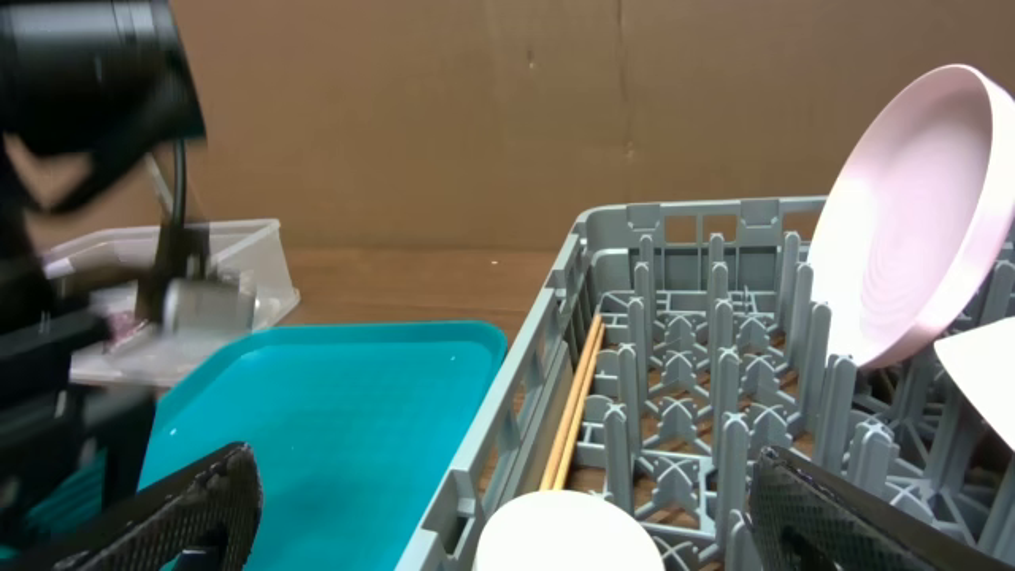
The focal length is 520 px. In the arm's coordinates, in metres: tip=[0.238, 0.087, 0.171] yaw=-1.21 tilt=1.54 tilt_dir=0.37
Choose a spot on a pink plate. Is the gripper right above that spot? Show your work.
Pink plate: at (920, 214)
Where the gripper would land: below the image
Gap right in the image ≈ 0.238 m
Gap up in the image ≈ 0.221 m
Image right, in the arm's axes = (cos(yaw), sin(yaw)) = (cos(-1.21), sin(-1.21)) = (0.353, -0.936)
Image up, in the arm's axes = (-sin(yaw), cos(yaw)) = (0.936, 0.353)
Move = gap right × image right + gap up × image up = 0.238 × (0.353, -0.936) + 0.221 × (0.936, 0.353) = (0.291, -0.145) m
New position = tip + move = (0.238, 0.087) + (0.291, -0.145) = (0.529, -0.058) m
Distance to move = √(0.291² + (-0.145)²) = 0.325 m
Lined up (within 0.02 m)? 0.325 ≥ 0.02, so no
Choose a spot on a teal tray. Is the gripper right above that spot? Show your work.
Teal tray: at (335, 414)
Where the gripper would land: below the image
Gap right in the image ≈ -0.168 m
Gap up in the image ≈ 0.256 m
Image right, in the arm's axes = (cos(yaw), sin(yaw)) = (cos(-1.21), sin(-1.21)) = (0.353, -0.936)
Image up, in the arm's axes = (-sin(yaw), cos(yaw)) = (0.936, 0.353)
Move = gap right × image right + gap up × image up = -0.168 × (0.353, -0.936) + 0.256 × (0.936, 0.353) = (0.180, 0.248) m
New position = tip + move = (0.238, 0.087) + (0.180, 0.248) = (0.418, 0.335) m
Distance to move = √(0.180² + 0.248²) = 0.306 m
Lined up (within 0.02 m)? 0.306 ≥ 0.02, so no
